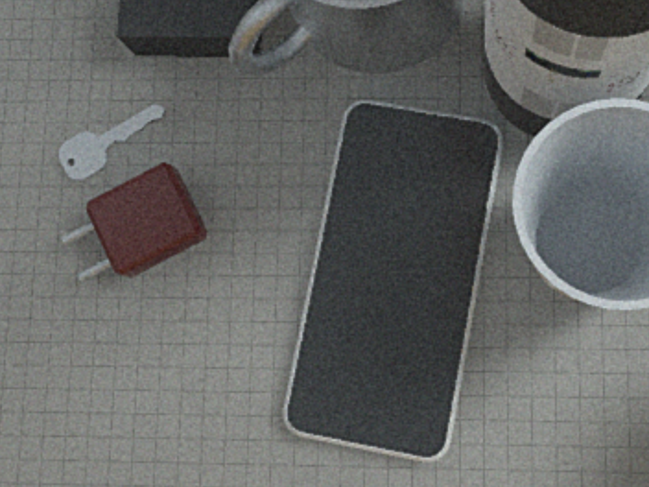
What's the camera depth reading for point (144, 270)? Answer in a sentence.
Its depth is about 49.5 cm.
Camera distance of the phone near (395, 281)? Answer in a sentence.
It's about 47.6 cm away.
What's the depth of the cup near (620, 203) in this frame? Tell me briefly.
About 47.1 cm from the camera.
Distance, the phone near (395, 281) to the cup near (620, 203)? Tell me briefly.
Roughly 10.7 cm in a straight line.
Point (356, 373) from point (172, 211), distance? Answer in a sentence.
I get 11.0 cm.
Distance of point (242, 336) from the lens? Answer in a sentence.
Its depth is about 49.0 cm.
What's the distance between point (144, 270) and point (465, 137)? Tell me briefly.
Best guess: 16.0 cm.
